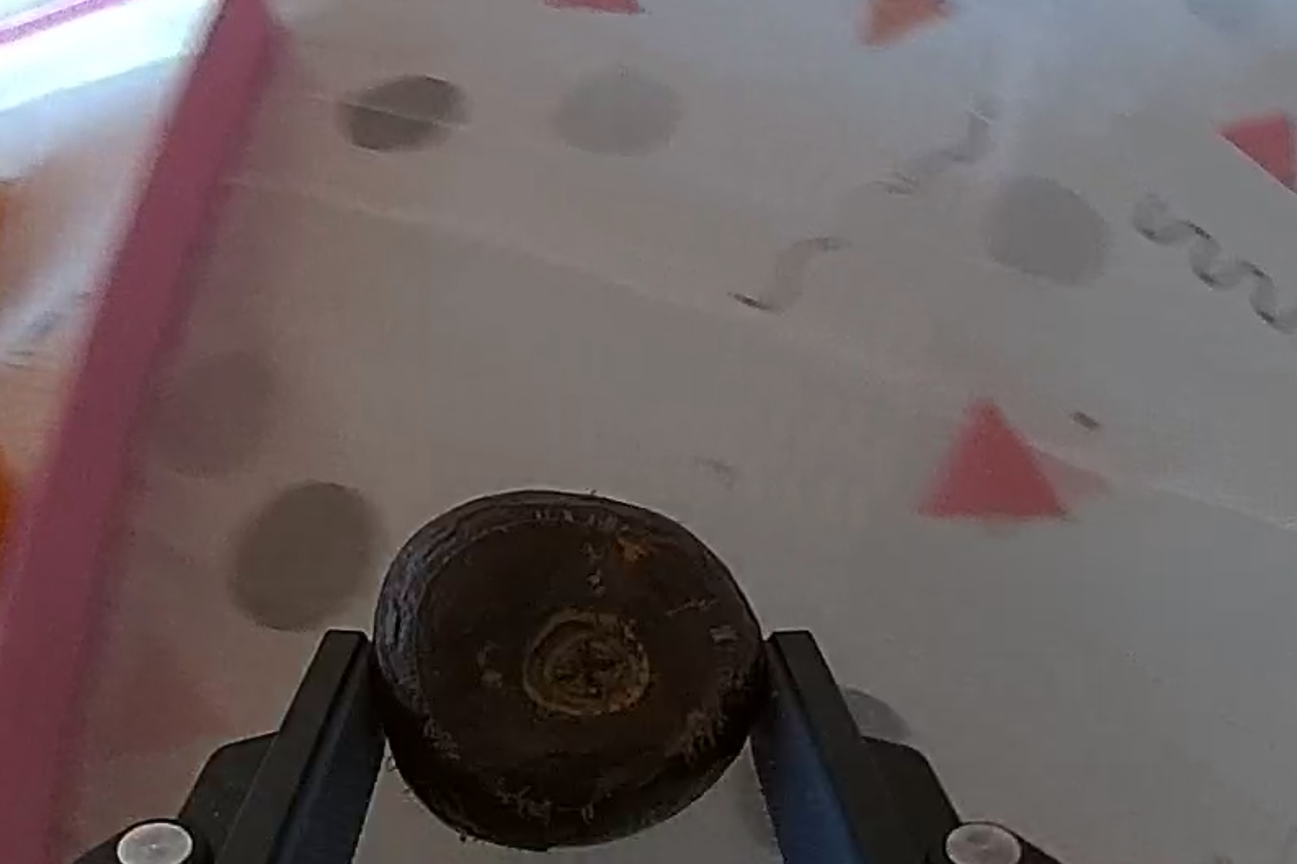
1. From the middle of the image, which direction, left or right, should a sideways sweep go so that it meets the pink tray at (110, 98) on its way to the border?
Left
2. In a selfie-style mirrored version of this photo, is the pink tray at (110, 98) on the left side?
No
